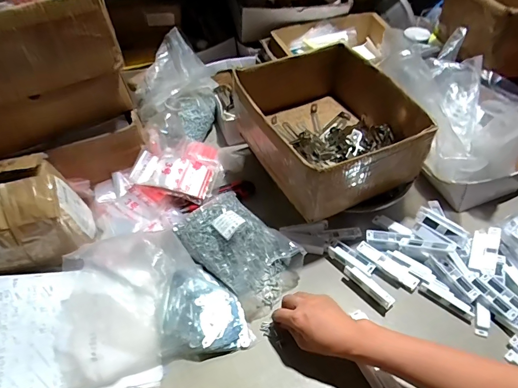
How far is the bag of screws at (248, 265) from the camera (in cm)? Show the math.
Opposite edges: (198, 208), (280, 301)
True size ≈ 21.6 cm
Size in pixels = √((280 - 198)² + (301 - 208)²) = 124 px
Focal length ≈ 380 px
Depth = focal length × true size / size in pixels = 380 × 21.6 / 124 = 66.2 cm
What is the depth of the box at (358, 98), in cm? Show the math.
Opposite edges: (264, 170), (416, 103)
True size ≈ 30.9 cm
Size in pixels = √((416 - 264)² + (170 - 103)²) = 166 px
Depth = focal length × true size / size in pixels = 380 × 30.9 / 166 = 70.7 cm
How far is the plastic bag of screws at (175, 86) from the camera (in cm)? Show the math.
Opposite edges: (175, 27), (175, 145)
True size ≈ 26.4 cm
Size in pixels = 145 - 27 = 118 px
Depth = focal length × true size / size in pixels = 380 × 26.4 / 118 = 85.0 cm
